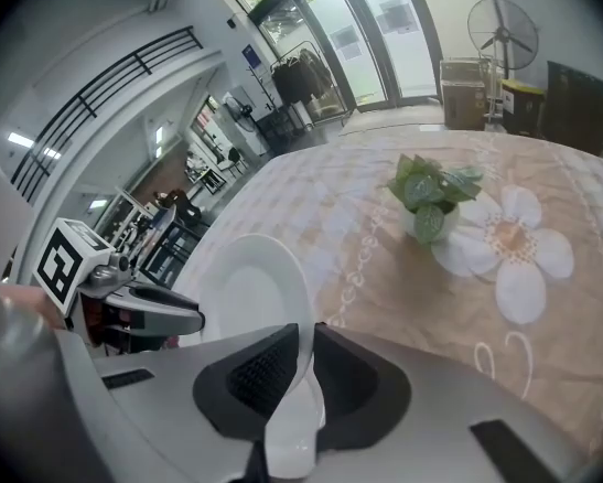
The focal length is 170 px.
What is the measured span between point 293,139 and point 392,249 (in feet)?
12.16

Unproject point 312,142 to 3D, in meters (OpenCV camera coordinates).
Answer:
(0.176, -1.686, 2.558)

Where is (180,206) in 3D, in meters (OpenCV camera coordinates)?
(-2.145, -0.605, 2.533)

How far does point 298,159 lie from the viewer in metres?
0.45

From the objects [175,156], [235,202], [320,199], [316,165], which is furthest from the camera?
[175,156]

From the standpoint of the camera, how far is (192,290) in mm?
323

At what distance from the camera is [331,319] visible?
0.16 metres

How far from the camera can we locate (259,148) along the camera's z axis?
11.529 ft

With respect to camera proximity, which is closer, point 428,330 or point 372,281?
point 428,330

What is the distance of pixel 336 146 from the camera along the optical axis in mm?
386

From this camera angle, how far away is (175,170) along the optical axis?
4.40m

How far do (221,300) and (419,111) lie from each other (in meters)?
3.03

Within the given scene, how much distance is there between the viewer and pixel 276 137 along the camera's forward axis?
3.20m

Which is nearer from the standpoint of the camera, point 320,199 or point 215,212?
point 320,199

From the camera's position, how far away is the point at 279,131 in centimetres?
312.7

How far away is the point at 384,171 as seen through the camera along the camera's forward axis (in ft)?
0.80

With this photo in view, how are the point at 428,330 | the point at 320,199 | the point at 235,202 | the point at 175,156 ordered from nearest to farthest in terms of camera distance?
1. the point at 428,330
2. the point at 320,199
3. the point at 235,202
4. the point at 175,156

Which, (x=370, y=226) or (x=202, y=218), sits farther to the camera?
(x=202, y=218)

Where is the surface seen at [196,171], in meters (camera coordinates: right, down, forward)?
(-3.105, -2.049, 4.223)

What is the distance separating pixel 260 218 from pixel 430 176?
0.30 m

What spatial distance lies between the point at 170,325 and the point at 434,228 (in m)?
0.23

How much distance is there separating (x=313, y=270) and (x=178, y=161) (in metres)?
6.30

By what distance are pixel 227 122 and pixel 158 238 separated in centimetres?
360.5
